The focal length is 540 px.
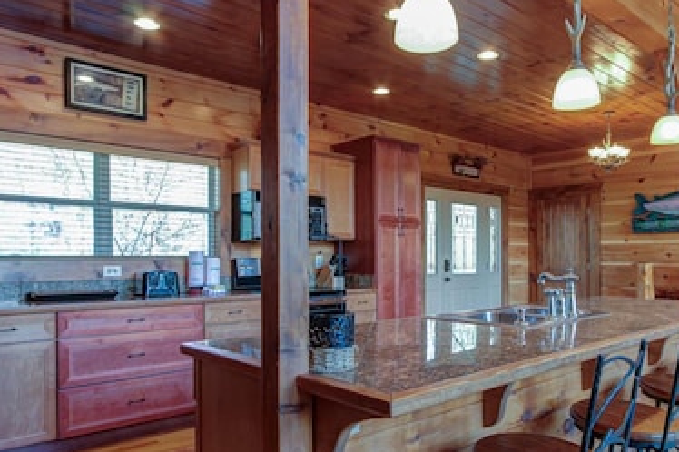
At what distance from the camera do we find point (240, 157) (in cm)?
444

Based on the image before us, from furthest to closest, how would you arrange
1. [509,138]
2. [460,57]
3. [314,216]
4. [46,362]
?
1. [509,138]
2. [314,216]
3. [460,57]
4. [46,362]

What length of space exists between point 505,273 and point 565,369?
484cm

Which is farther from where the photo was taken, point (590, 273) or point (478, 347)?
point (590, 273)

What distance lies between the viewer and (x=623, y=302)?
3238mm

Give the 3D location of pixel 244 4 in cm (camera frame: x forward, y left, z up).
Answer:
(315, 53, 125)

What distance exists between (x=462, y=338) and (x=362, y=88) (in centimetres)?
322

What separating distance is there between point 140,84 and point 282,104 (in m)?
3.16

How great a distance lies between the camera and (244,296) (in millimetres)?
3979

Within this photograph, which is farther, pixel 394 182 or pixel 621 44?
pixel 394 182

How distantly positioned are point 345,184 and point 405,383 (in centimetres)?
391

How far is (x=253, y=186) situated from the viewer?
14.4 feet

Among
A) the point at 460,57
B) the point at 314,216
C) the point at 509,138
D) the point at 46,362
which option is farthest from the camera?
the point at 509,138

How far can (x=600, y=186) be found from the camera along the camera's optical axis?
6.57 m

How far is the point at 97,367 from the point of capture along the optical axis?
3392 millimetres

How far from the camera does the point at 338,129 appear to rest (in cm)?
530

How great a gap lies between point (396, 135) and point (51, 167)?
329 cm

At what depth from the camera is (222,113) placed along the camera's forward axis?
4522mm

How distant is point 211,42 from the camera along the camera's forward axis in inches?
146

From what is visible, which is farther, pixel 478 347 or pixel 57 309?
pixel 57 309

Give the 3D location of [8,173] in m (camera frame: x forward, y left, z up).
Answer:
(3.67, 2.14, 0.33)

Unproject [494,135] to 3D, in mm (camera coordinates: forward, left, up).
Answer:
(6238, -1839, 1059)

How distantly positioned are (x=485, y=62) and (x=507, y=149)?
322 cm
